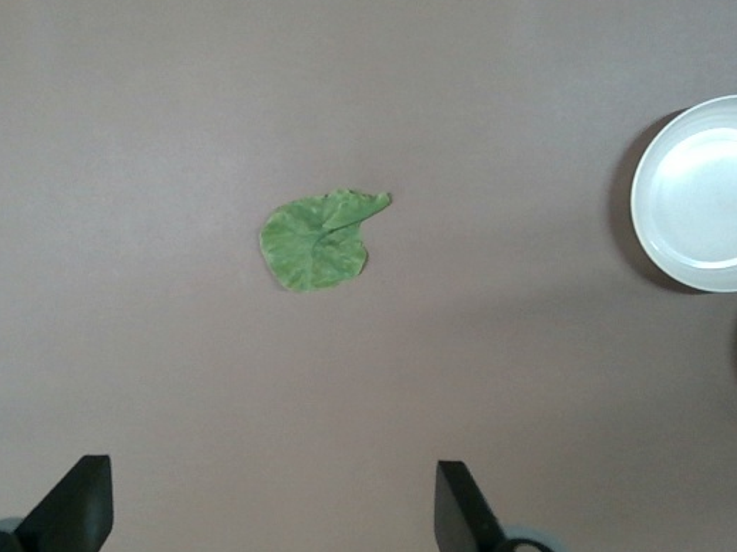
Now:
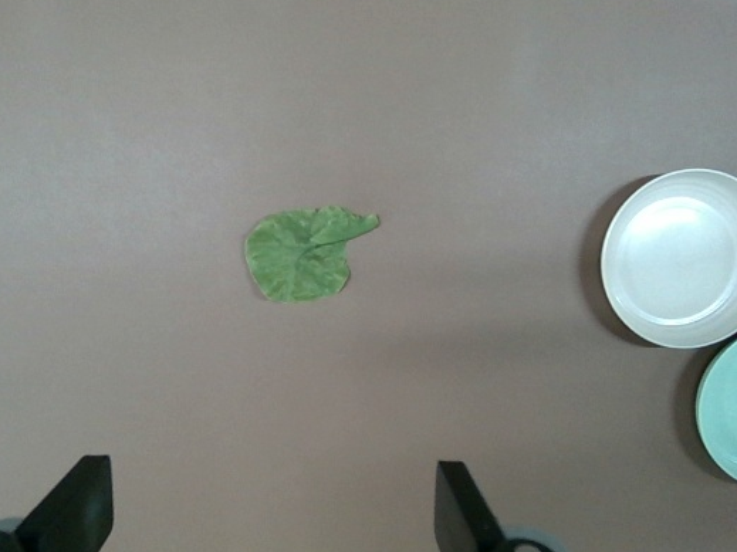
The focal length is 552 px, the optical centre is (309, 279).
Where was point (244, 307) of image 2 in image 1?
[267, 300]
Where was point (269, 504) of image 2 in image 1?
[315, 492]
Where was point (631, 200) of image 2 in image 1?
[658, 139]
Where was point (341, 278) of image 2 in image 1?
[359, 261]
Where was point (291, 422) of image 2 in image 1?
[328, 409]
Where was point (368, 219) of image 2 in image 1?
[379, 197]
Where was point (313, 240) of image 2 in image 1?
[325, 226]
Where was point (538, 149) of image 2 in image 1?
[550, 100]
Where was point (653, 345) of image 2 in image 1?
[701, 291]
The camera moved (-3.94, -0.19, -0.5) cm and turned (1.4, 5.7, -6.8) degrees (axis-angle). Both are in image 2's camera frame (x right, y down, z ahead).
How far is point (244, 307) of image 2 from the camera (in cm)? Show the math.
In image 1: (267, 300)
Lens distortion: small
With the camera's turn undone = (267, 300) rotated by (-1.4, -5.7, 6.8) degrees = (208, 305)
Parallax in x = 208 - 244 = -36 px
Pixels from centre = 208 - 309 = -101 px
Depth = (focal length · move right - pixels from centre · move ahead) / parallax = (552 · (-3.94) - (-101) · (-0.5)) / (-36) = (-2174.88 - 50.5) / (-36) = -2225.38 / (-36) = 61.8 cm
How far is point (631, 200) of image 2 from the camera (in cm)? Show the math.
In image 1: (658, 139)
Lens distortion: small
With the camera's turn undone = (658, 139) rotated by (-1.4, -5.7, 6.8) degrees = (596, 197)
Parallax in x = 596 - 631 = -35 px
Pixels from centre = 596 - 309 = 287 px
Depth = (focal length · move right - pixels from centre · move ahead) / parallax = (552 · (-3.94) - 287 · (-0.5)) / (-35) = (-2174.88 - (-143.5)) / (-35) = -2031.38 / (-35) = 58.0 cm
